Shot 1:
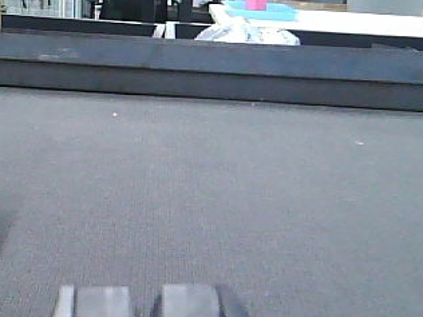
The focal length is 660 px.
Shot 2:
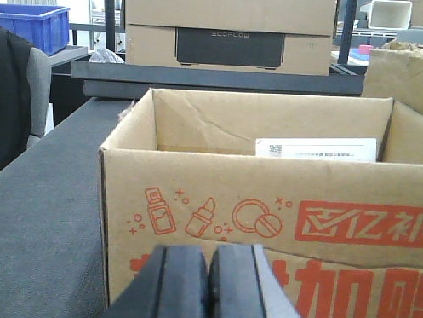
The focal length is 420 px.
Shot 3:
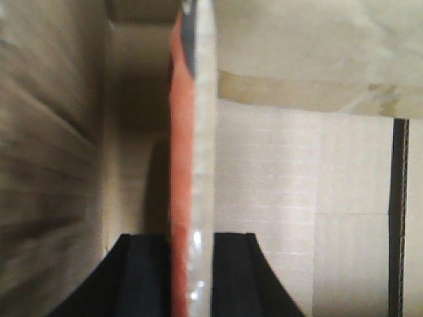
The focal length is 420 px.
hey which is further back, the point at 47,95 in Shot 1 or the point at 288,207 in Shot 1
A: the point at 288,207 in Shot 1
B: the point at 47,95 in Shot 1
B: the point at 47,95 in Shot 1
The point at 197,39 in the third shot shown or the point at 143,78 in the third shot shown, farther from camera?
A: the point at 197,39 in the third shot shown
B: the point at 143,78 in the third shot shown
B: the point at 143,78 in the third shot shown
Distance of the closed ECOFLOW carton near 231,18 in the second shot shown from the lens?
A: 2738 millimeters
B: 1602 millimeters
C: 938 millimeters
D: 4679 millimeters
C: 938 millimeters
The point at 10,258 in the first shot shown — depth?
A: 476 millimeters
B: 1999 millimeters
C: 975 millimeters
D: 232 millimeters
A: 476 millimeters
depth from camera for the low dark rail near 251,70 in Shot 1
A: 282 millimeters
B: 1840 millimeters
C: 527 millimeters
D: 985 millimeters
D: 985 millimeters
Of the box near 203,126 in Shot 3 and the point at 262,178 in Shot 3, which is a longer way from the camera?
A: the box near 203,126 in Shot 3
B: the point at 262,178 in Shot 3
B: the point at 262,178 in Shot 3
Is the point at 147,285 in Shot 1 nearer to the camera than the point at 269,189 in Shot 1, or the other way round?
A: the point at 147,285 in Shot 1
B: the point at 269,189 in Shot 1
A: the point at 147,285 in Shot 1
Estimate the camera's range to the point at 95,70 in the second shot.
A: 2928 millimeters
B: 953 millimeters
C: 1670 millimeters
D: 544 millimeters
B: 953 millimeters
